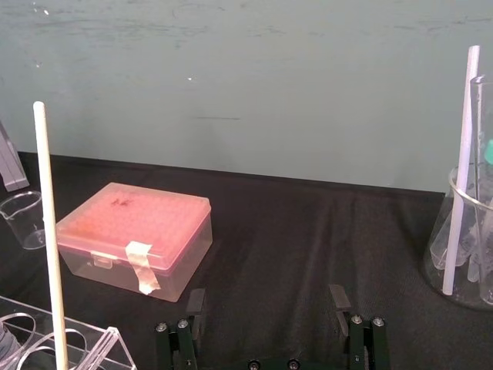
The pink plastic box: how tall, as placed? 5.7 centimeters
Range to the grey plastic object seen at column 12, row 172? 41.0 centimeters
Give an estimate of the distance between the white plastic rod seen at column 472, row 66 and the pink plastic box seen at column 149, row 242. 28.2 centimeters
